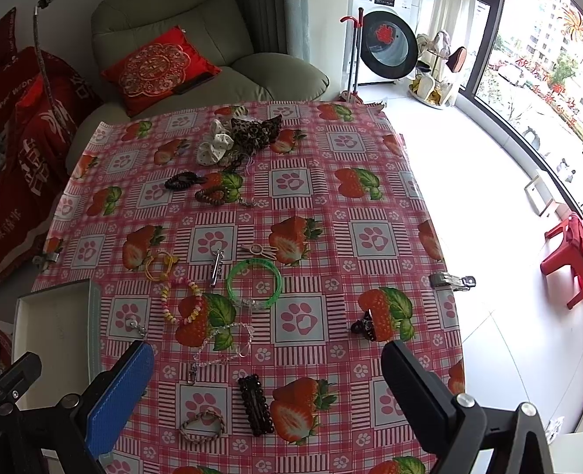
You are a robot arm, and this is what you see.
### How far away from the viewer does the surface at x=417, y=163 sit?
1.405 m

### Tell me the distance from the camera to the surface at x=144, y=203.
0.454 m

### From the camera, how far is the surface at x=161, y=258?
0.392 m

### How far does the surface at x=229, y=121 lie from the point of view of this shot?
0.507 m

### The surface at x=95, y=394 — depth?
0.060 m

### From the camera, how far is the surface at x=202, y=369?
0.306 m

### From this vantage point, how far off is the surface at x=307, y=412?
0.282 m

